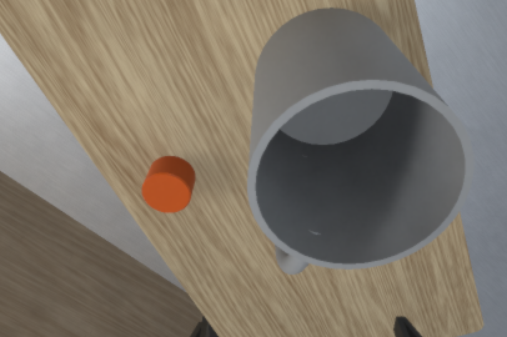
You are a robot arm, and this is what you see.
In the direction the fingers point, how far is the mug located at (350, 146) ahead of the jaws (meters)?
About 0.130 m.

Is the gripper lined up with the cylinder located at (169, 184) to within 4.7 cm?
No

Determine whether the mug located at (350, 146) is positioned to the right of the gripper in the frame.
Yes

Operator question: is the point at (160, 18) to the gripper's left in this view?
Yes

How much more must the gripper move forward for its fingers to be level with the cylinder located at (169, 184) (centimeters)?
12.2 cm from the fingertips.

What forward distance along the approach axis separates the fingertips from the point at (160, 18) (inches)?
The point at (160, 18) is 5.6 in ahead.

